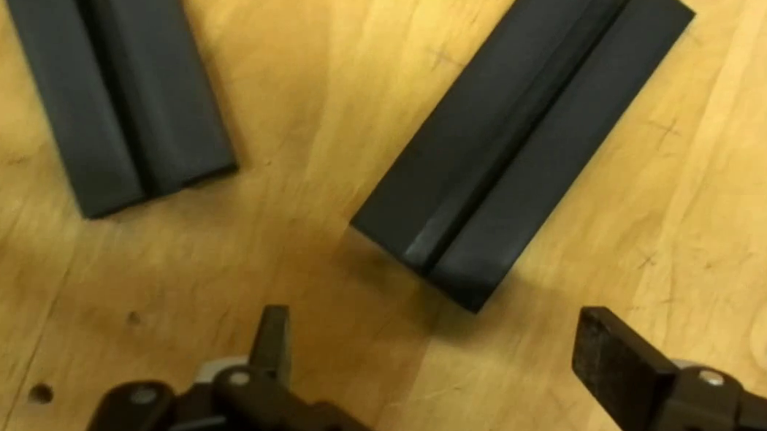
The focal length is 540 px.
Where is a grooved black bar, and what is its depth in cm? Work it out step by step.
Pixel: (472, 267)
Edge pixels: (537, 125), (587, 161)
Span in pixels = sqrt((587 - 537)^2 + (161 - 125)^2) = 62 px
Physical span: about 2.5 cm
Depth = focal length * physical span / span in pixels = 540 * 2.5 / 62 = 21.8 cm
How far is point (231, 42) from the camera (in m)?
0.226
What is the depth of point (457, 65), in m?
0.229
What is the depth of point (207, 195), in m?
0.225
